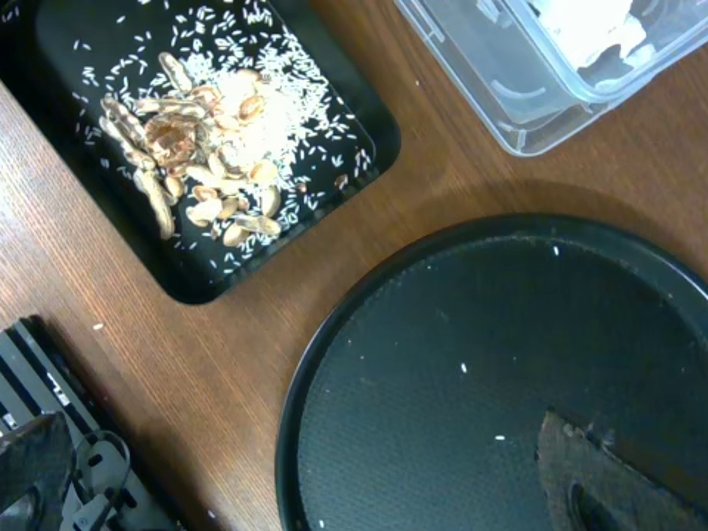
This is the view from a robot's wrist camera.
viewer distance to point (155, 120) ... 329 millimetres
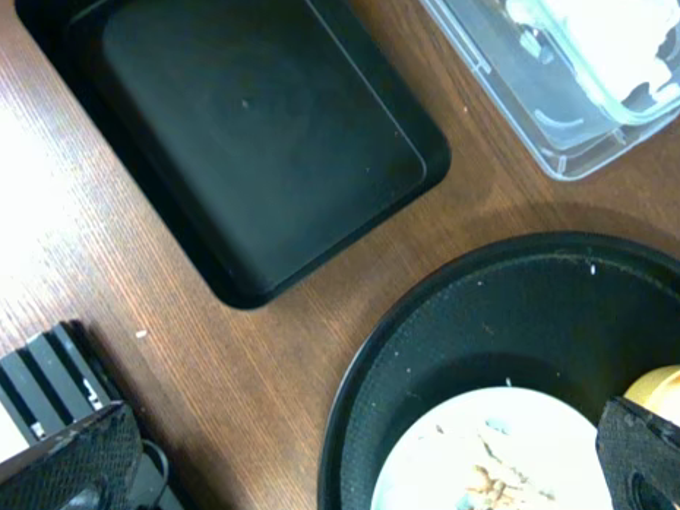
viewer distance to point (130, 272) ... 358 millimetres
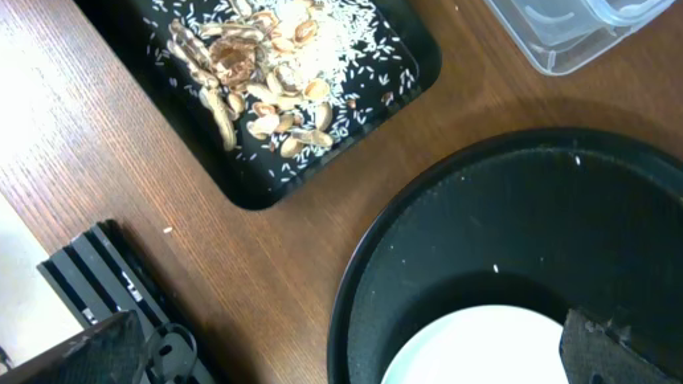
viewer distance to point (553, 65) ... 337 millimetres
